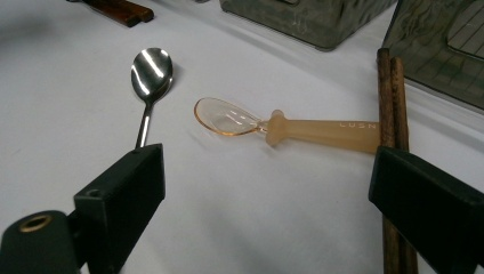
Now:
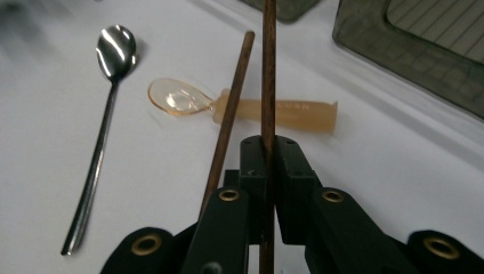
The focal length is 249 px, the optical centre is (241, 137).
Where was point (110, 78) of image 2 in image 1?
[144, 98]
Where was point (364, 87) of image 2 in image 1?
[419, 111]
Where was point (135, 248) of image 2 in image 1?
on the gripper
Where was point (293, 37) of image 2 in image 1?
[334, 63]
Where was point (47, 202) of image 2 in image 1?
hidden
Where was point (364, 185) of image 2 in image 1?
hidden
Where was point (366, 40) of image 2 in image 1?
[418, 65]
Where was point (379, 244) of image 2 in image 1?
on the gripper
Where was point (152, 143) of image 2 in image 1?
[196, 166]
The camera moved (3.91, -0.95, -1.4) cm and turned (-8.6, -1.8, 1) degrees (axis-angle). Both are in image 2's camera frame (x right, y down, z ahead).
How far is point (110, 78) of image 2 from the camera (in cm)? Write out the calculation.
Same point in image 1: (144, 98)
Lens distortion: small
Without the rotation = (144, 98) rotated by (8.6, 1.8, -1) degrees = (149, 61)
Parallax in x = 149 - 110 = 39 px
Pixels from centre = 149 - 241 = -92 px
Depth = (focal length * move right - pixels from centre * move ahead) / parallax = (249 * 3.91 - (-92) * (-1.4)) / 39 = (973.59 - 128.8) / 39 = 844.79 / 39 = 21.7 cm
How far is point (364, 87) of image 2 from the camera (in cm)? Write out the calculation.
Same point in image 1: (419, 111)
Lens distortion: small
Without the rotation = (419, 111) rotated by (8.6, 1.8, -1) degrees = (436, 68)
Parallax in x = 436 - 364 = 72 px
Pixels from centre = 436 - 241 = 195 px
Depth = (focal length * move right - pixels from centre * move ahead) / parallax = (249 * 3.91 - 195 * (-1.4)) / 72 = (973.59 - (-273)) / 72 = 1246.59 / 72 = 17.3 cm
